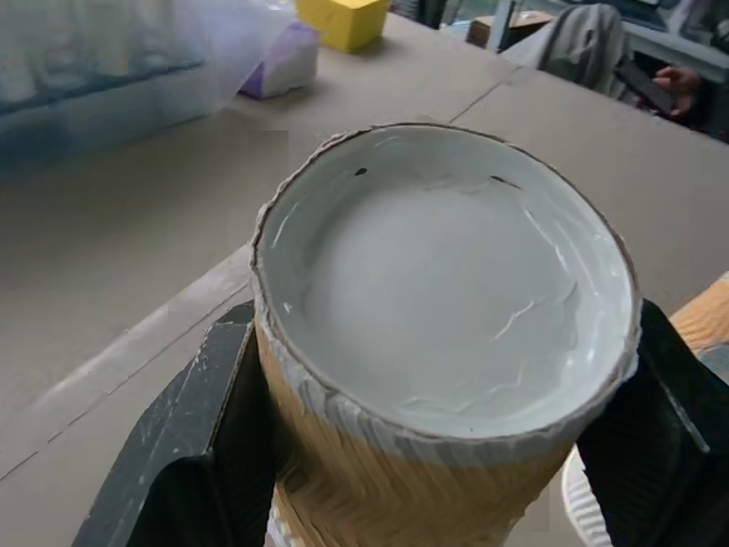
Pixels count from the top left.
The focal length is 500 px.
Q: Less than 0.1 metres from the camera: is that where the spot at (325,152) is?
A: Yes
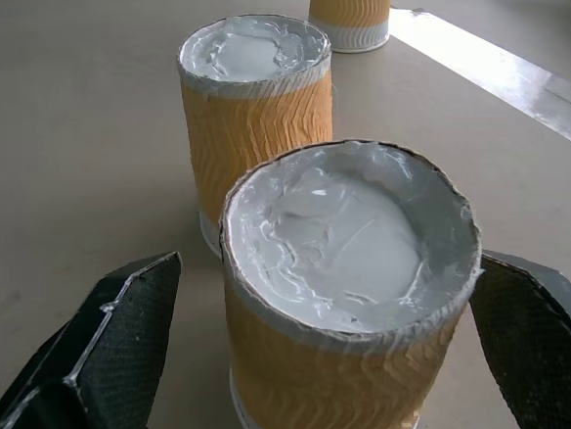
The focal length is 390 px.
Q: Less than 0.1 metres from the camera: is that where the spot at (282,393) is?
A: Yes
